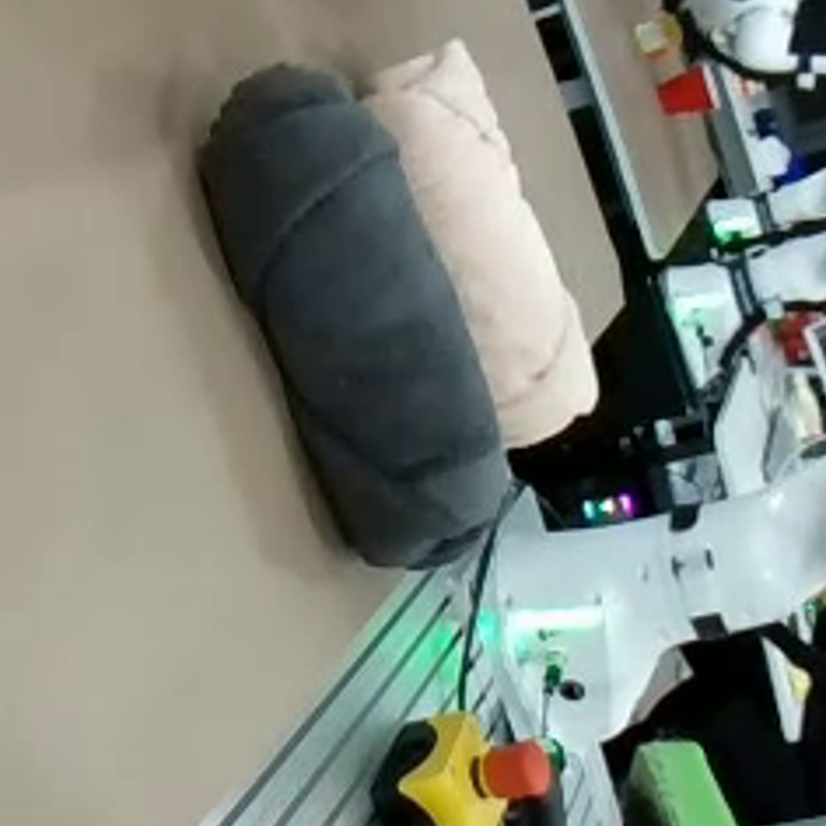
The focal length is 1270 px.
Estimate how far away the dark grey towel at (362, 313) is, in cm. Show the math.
True size ≈ 7.5 cm
Edges: (273, 350), (445, 280)
Size in the image = √((445 − 273)² + (350 − 280)²) = 186 px
Distance = focal length × true size / size in the image = 1270 × 7.5 / 186 = 51.2 cm
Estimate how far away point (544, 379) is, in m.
0.655
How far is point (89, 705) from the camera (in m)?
0.373
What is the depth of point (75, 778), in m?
0.359
